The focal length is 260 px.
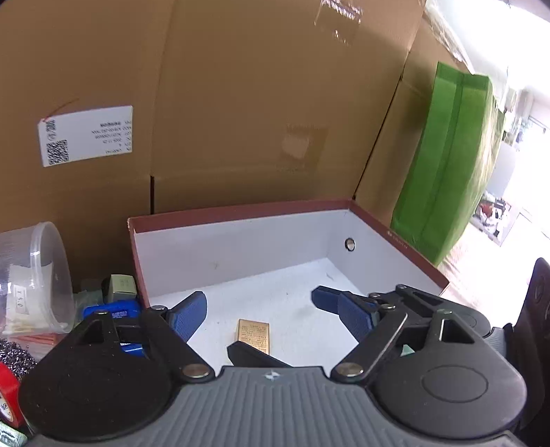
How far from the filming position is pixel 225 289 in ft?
0.980

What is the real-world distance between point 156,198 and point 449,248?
1.560 ft

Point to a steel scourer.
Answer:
(9, 354)

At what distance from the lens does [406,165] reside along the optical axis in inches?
18.39

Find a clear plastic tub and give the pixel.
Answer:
(31, 274)

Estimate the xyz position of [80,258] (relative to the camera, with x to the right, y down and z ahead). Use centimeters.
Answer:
(-19.0, 3.2, 19.9)

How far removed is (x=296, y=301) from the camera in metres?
0.314

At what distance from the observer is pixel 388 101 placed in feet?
1.092

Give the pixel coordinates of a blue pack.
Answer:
(111, 309)

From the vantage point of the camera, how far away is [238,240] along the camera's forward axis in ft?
0.916

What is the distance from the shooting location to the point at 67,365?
0.152 ft

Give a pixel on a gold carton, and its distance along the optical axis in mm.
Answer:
[253,335], 224 mm

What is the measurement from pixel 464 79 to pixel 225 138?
0.369 metres

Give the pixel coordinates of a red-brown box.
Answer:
(240,209)

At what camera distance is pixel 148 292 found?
25.0 centimetres

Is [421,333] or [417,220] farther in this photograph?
[417,220]

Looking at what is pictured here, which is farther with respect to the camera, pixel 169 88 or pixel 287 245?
pixel 287 245

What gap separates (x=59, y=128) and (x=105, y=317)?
15.1cm

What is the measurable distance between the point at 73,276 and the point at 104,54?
208mm

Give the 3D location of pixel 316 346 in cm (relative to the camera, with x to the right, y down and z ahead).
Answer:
(4.6, 13.6, 26.2)

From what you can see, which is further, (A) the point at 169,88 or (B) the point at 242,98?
(B) the point at 242,98

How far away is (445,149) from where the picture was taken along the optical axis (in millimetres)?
331

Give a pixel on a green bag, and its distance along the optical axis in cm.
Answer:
(450, 163), 33.0 cm
